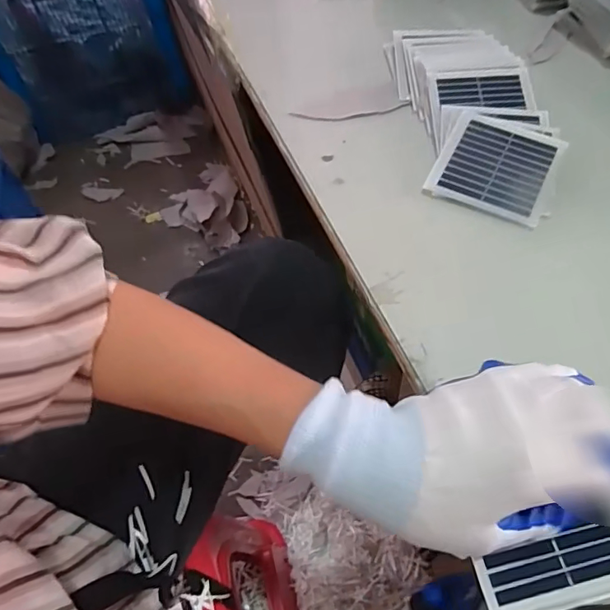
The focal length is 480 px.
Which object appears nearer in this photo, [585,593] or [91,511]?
[585,593]

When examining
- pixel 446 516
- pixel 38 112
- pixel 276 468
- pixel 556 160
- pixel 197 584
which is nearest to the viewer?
pixel 446 516

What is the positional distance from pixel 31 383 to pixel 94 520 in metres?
0.200

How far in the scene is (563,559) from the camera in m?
0.231

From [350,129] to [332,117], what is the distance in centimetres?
2.5

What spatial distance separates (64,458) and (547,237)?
41.9cm

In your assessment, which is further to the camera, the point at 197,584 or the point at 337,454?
the point at 197,584

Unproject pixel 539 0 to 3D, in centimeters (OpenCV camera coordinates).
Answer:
(27.4, -35.3, 54.0)

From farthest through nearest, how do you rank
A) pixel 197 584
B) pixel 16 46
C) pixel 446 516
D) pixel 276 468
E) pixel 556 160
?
pixel 16 46
pixel 276 468
pixel 197 584
pixel 556 160
pixel 446 516

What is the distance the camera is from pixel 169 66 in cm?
168.8

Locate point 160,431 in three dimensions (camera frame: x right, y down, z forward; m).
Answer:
(-0.120, 0.109, 0.426)

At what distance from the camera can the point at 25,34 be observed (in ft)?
4.980

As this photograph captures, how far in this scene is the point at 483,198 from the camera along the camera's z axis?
1.244 ft

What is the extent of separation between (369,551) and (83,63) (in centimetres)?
164.6

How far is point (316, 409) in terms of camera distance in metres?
0.236

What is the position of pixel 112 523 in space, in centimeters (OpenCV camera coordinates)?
(-15.2, 17.6, 40.4)

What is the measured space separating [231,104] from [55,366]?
2.981ft

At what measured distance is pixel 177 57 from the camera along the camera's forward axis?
5.547 feet

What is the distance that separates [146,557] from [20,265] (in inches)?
10.81

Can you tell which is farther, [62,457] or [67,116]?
[67,116]

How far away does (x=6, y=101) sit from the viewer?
1437 mm

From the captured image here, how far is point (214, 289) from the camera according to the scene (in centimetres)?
38.2

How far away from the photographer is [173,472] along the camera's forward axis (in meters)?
0.418
